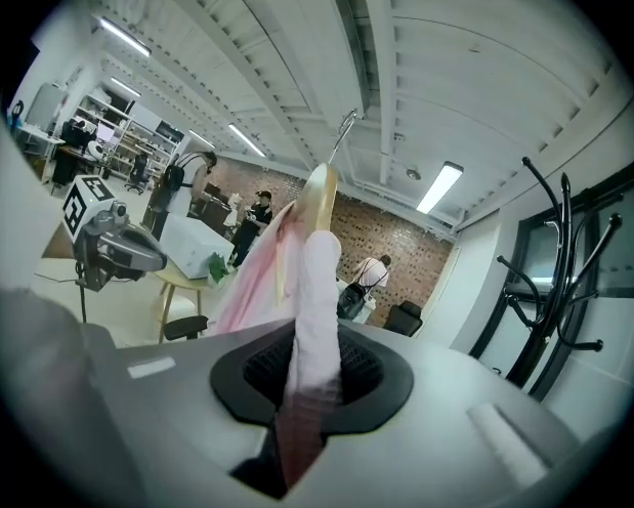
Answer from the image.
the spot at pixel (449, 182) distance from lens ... 118cm
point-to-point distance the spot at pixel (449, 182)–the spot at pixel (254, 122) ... 375cm
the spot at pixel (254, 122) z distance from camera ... 259cm
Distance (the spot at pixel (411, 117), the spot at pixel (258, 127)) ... 316cm
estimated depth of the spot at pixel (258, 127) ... 274cm
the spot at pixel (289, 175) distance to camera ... 370cm
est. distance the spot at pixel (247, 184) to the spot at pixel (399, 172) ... 411cm
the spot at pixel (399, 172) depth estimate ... 211cm
